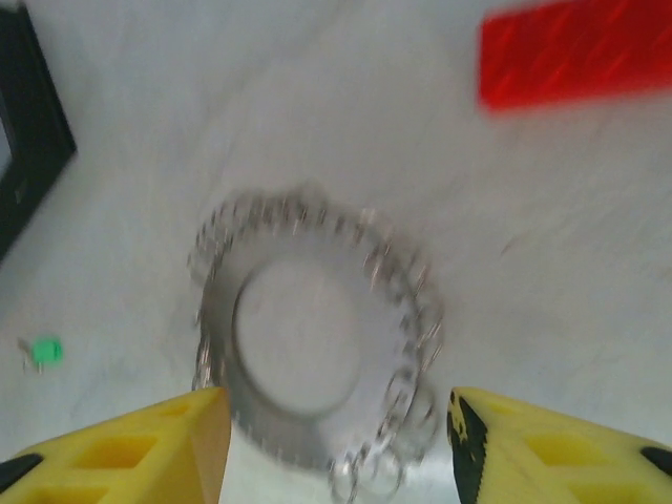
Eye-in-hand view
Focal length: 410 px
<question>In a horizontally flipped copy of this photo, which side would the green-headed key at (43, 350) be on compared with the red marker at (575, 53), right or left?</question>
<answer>right</answer>
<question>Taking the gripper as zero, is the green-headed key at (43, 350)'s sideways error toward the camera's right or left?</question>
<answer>left</answer>
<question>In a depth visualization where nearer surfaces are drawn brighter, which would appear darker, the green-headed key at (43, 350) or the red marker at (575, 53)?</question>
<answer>the green-headed key</answer>
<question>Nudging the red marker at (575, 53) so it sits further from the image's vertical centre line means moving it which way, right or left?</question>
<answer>right</answer>
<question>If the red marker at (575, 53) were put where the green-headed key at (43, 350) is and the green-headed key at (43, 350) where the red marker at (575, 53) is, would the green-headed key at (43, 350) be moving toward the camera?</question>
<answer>yes</answer>
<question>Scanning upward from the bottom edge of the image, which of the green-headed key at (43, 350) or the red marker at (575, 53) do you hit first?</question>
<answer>the green-headed key</answer>
